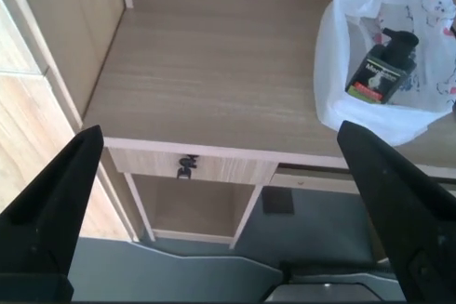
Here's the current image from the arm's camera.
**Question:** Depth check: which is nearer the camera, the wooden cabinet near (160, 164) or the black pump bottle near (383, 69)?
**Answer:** the black pump bottle

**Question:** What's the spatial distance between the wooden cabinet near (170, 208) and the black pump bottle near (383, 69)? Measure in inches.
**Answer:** approximately 28.5 inches

